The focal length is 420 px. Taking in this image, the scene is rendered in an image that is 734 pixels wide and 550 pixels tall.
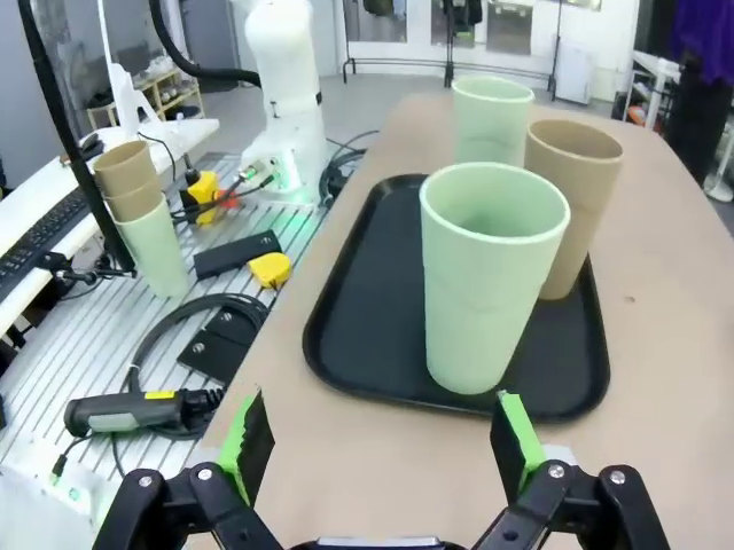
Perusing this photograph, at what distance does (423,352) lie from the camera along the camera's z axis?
1.132 feet

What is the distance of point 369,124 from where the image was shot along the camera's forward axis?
2.955 m

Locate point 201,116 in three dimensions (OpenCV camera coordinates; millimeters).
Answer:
(-1456, -1442, 3131)

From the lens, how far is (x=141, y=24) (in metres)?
2.664

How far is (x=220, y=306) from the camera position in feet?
1.963

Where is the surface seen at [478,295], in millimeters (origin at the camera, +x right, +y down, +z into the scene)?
(60, 5, 229)

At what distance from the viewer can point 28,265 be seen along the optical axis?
0.592m

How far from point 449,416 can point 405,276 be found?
0.157 metres

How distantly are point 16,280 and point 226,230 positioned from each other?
1.428 feet

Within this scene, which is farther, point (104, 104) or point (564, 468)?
point (104, 104)

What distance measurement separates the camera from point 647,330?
350 millimetres

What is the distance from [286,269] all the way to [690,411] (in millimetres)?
564

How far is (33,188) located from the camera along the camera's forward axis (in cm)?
86.5

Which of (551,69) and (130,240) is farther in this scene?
(551,69)

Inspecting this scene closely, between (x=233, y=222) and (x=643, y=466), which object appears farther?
(x=233, y=222)

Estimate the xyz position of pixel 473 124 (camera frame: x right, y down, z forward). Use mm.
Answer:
(101, -164, 391)

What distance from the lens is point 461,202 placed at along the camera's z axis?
271 mm

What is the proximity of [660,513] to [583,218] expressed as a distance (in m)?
0.243

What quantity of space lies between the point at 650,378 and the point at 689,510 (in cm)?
12.8

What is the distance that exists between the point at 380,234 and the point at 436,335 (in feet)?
0.692

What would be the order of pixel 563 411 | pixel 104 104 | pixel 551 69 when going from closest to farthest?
pixel 563 411 < pixel 104 104 < pixel 551 69

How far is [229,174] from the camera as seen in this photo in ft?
2.953

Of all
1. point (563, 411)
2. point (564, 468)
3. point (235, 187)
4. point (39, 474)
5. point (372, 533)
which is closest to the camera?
point (564, 468)
